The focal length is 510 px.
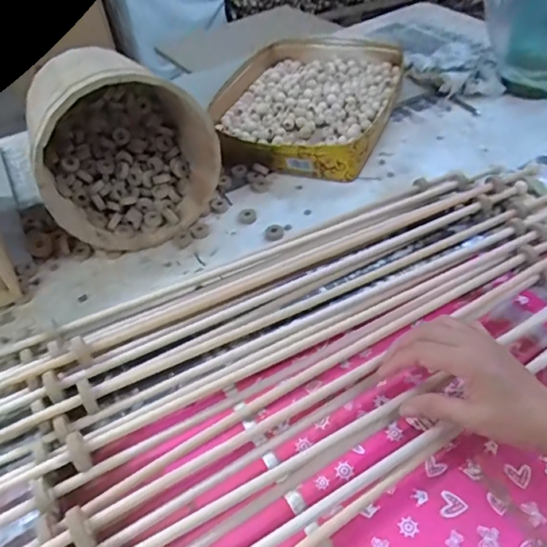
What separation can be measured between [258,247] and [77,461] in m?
0.346

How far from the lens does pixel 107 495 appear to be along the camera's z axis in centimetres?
43.8

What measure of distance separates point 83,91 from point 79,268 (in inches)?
9.25

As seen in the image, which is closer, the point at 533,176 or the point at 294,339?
the point at 294,339

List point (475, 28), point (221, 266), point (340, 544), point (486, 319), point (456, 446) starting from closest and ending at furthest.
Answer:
point (340, 544)
point (456, 446)
point (486, 319)
point (221, 266)
point (475, 28)

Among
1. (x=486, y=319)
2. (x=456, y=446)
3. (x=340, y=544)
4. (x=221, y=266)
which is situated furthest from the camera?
(x=221, y=266)

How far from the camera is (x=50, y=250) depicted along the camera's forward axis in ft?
2.323

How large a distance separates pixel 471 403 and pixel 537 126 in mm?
590

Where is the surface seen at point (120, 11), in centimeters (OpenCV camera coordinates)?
(-64.5, -110.3, 214.8)

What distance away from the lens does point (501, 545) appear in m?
0.401

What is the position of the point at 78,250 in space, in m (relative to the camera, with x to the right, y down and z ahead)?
(-0.270, -0.032, 0.705)

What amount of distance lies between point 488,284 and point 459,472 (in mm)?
229

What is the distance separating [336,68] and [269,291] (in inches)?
20.93

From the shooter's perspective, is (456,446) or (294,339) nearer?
(456,446)

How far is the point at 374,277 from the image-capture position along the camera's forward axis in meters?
0.623

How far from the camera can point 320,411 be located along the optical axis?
19.60 inches

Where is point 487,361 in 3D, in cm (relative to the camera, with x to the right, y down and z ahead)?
(17.4, 7.2, 41.5)

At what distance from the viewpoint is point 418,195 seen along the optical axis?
2.280 feet

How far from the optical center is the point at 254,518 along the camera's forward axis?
43.6 cm

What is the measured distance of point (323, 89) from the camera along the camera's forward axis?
0.918m

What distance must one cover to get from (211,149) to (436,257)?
322mm

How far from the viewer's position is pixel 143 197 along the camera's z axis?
72.5 centimetres

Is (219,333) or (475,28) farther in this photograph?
(475,28)
